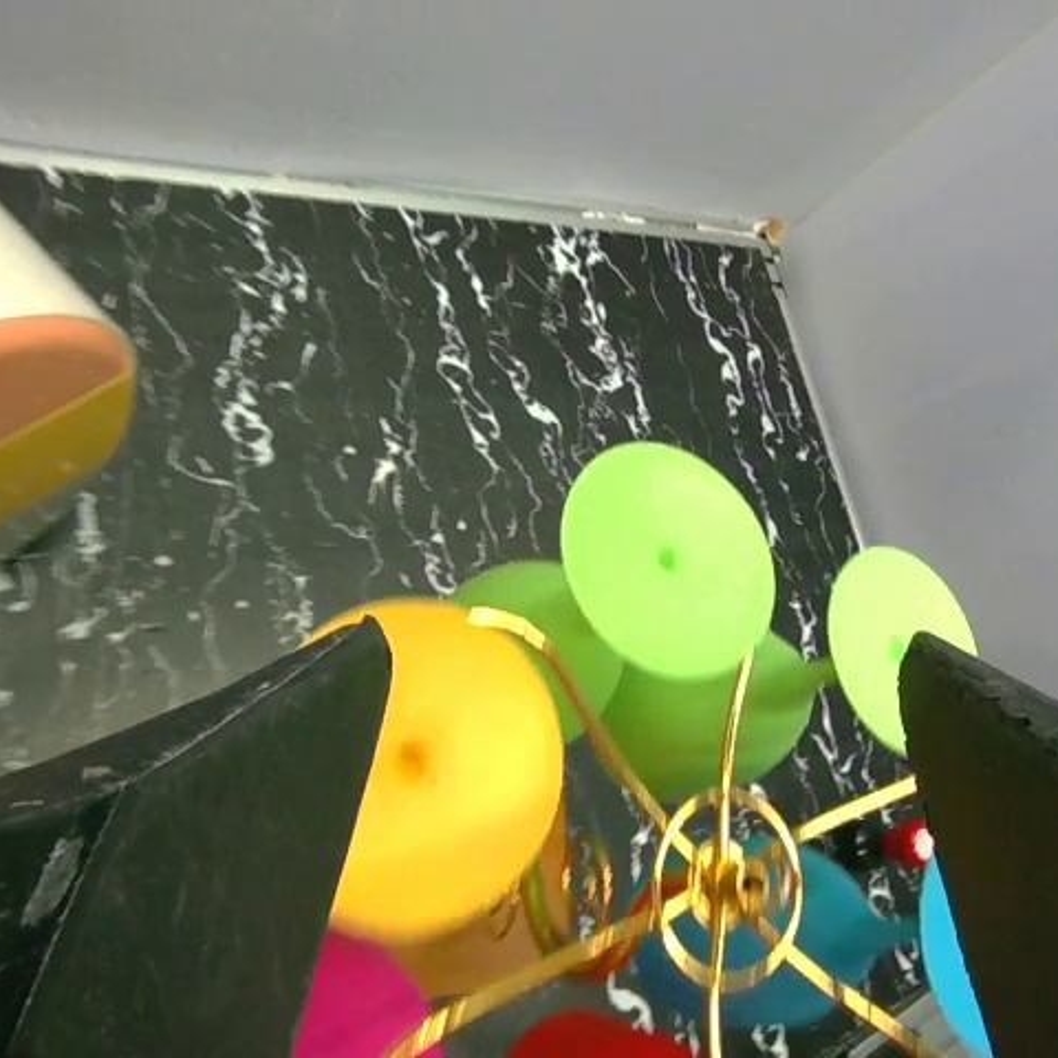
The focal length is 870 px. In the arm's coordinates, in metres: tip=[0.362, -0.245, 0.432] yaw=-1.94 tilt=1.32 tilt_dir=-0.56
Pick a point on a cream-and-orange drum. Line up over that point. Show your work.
Cream-and-orange drum: at (45, 362)
Going straight down, the gripper lands at: (446, 713)
Gap right in the image: about -0.107 m
Gap up in the image: about 0.123 m
Image right, in the arm's axes = (cos(yaw), sin(yaw)) = (cos(-1.94), sin(-1.94)) = (-0.361, -0.933)
Image up, in the arm's axes = (-sin(yaw), cos(yaw)) = (0.933, -0.361)
Move = gap right * image right + gap up * image up = -0.107 * (-0.361, -0.933) + 0.123 * (0.933, -0.361) = (0.153, 0.055) m
Target = tip + move = (0.362, -0.245) + (0.153, 0.055) = (0.515, -0.190) m
Distance to move = sqrt(0.153^2 + 0.055^2) = 0.163 m
Lined up to begin with (within 0.02 m)? 0.163 >= 0.02, so no
